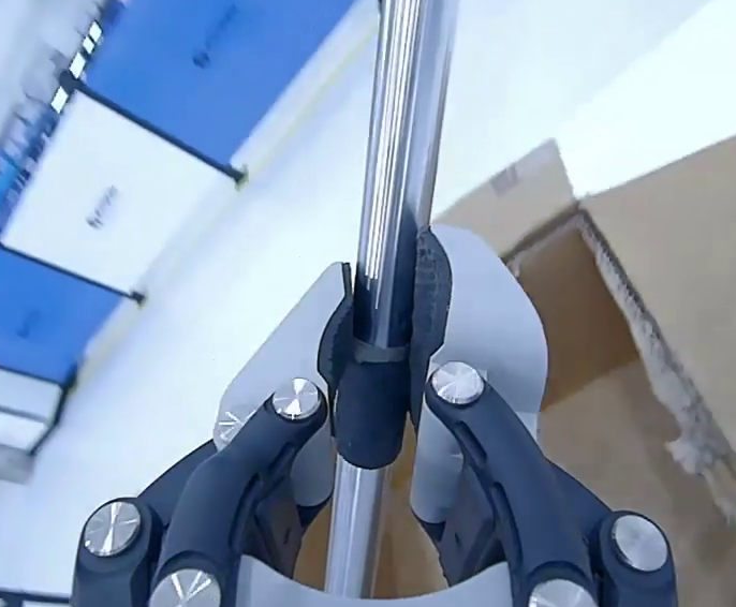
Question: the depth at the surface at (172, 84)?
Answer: approx. 2.82 m

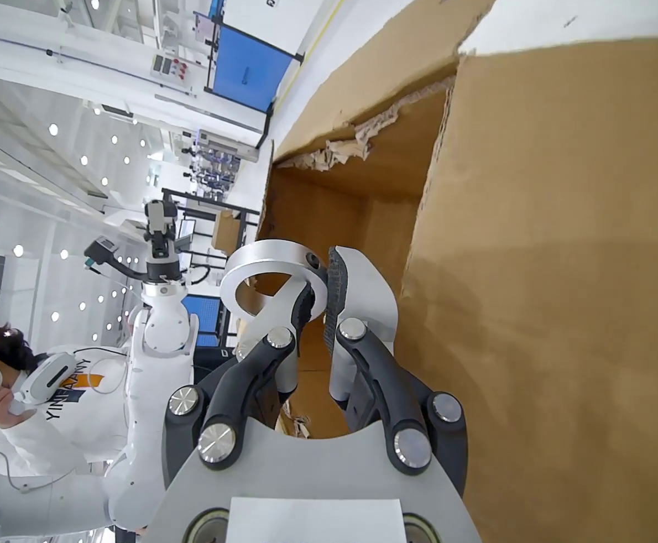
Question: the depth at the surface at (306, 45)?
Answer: approx. 3.12 m

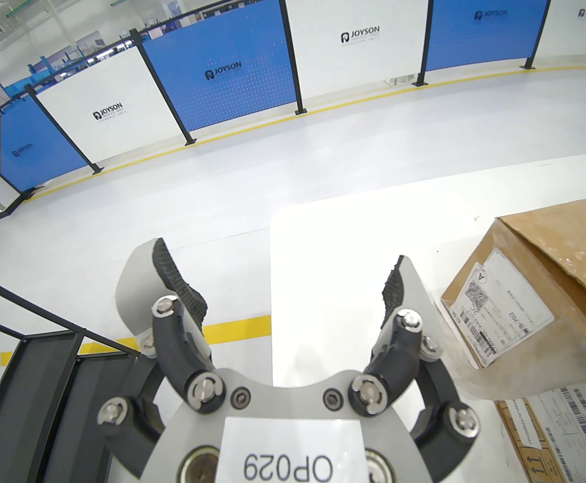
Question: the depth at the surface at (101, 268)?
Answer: approx. 1.54 m

